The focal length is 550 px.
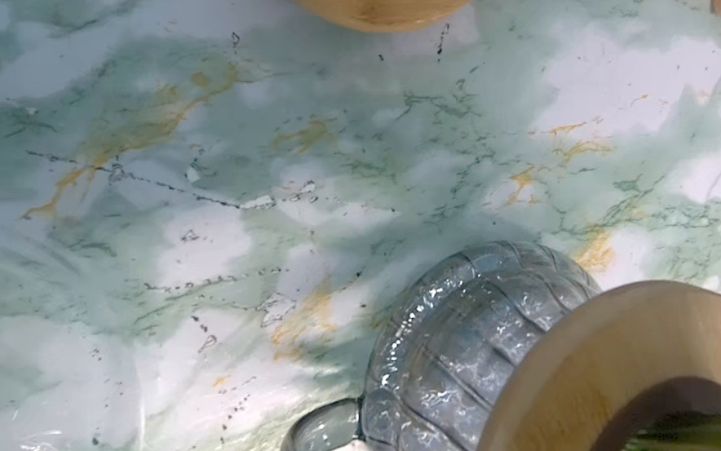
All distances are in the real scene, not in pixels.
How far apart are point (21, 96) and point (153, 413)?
10.2 cm

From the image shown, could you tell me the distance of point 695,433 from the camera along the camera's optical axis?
0.10 metres

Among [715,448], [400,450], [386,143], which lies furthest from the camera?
[386,143]

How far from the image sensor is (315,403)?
216 millimetres

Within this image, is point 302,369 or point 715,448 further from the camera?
point 302,369

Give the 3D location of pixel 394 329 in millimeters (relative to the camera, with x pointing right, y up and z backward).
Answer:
(14, -34, -200)

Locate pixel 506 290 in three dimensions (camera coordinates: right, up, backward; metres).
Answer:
(0.051, -0.020, -0.182)

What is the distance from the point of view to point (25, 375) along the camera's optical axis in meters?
0.20

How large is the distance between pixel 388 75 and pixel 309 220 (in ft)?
0.19

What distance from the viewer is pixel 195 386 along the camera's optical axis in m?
0.21

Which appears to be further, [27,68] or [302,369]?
[302,369]

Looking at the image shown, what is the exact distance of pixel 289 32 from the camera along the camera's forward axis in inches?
7.88

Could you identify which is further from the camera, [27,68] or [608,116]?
[608,116]

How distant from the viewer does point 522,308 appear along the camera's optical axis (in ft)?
0.57

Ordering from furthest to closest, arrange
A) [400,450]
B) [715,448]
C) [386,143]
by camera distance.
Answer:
[386,143] → [400,450] → [715,448]

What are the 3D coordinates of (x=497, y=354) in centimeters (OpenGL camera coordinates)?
(4.3, -3.7, -16.5)

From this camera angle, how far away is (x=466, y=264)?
19.9cm

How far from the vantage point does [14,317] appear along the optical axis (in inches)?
7.69

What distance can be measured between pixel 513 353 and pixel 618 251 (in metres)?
0.11

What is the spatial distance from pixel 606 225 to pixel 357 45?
0.432 feet

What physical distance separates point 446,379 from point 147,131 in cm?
12.3

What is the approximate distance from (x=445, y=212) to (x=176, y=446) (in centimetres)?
12.2

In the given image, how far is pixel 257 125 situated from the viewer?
0.662ft
